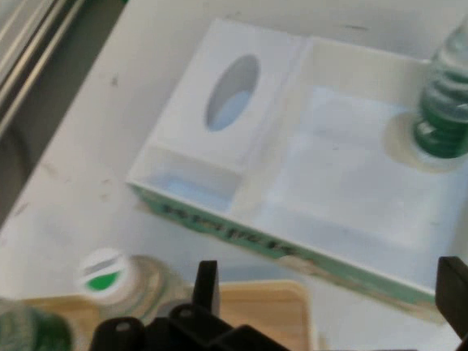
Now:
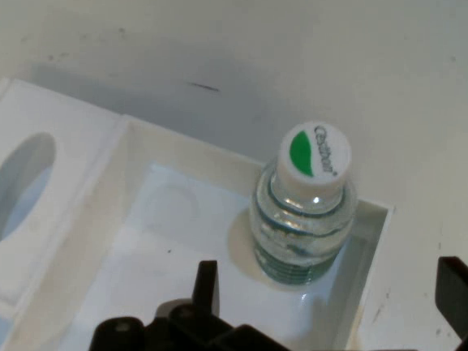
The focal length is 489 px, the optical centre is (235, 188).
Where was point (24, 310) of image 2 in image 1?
[251, 167]
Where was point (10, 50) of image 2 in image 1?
[195, 13]
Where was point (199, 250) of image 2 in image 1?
[360, 146]
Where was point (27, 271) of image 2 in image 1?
[249, 143]
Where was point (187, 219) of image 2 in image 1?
[348, 125]
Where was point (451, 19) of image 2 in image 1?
out of view
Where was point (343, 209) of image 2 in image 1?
out of view
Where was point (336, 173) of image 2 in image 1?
out of view
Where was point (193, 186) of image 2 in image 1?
[351, 100]
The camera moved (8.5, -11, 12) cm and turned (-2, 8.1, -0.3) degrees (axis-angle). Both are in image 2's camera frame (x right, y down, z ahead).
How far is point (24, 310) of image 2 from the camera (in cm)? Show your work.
In image 1: (251, 167)
Lens distortion: small
Without the rotation = (251, 167) rotated by (2, -8.1, 0.3) degrees = (182, 150)
Disparity in y = 150 - 310 = -160 px
Pixels from centre = 150 - 188 = -38 px
Depth = (focal length * move down - pixels from centre * move ahead) / disparity = (489 * (-11) - (-38) * 12) / (-160) = (-5379 - (-456)) / (-160) = -4923 / (-160) = 30.8 cm
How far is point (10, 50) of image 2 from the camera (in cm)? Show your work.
In image 1: (195, 13)
Lens distortion: small
Without the rotation = (195, 13) rotated by (2, -8.1, 0.3) degrees = (124, -11)
Disparity in x = 124 - 10 = 114 px
Pixels from centre = 124 - 235 = -111 px
Depth = (focal length * move right - pixels from centre * move ahead) / disparity = (489 * 8.5 - (-111) * 12) / 114 = (4156.5 - (-1332)) / 114 = 5488.5 / 114 = 48.1 cm
